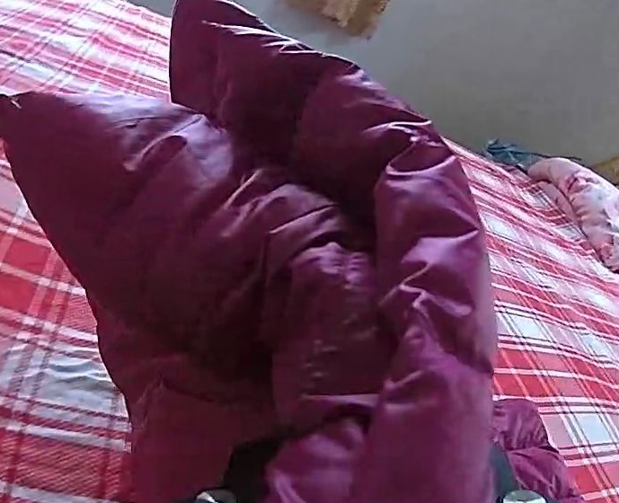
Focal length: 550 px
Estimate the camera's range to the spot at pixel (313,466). 82mm
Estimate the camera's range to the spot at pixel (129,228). 125mm
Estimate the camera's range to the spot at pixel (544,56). 2134mm
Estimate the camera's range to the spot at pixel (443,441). 75mm
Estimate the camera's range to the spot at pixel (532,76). 2175mm
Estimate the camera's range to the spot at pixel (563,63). 2149mm
